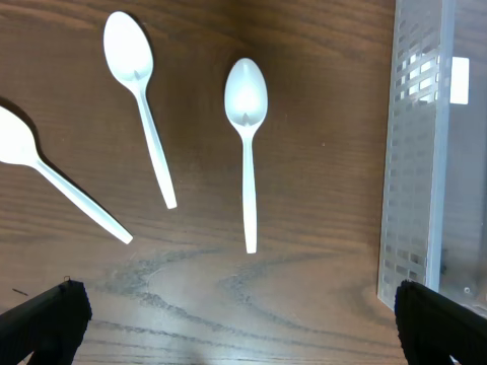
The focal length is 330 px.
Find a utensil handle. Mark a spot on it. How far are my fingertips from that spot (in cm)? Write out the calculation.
Where the fingertips would meet: at (234, 299), depth ≈ 9.5 cm
Utensil handle: at (98, 214), depth ≈ 28.2 cm
Ahead = object depth − fingertip depth = 28.2 − 9.5 = 18.7 cm
Right of the fingertips ≈ -11.8 cm
Down from the fingertips ≈ -0.7 cm
Straight-line distance = √(ahead² + right² + down²) = √(18.7² + (-11.8)² + (-0.7)²) = 22.1 cm
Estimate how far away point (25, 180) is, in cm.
27.7
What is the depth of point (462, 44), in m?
0.318
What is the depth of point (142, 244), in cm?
28.7
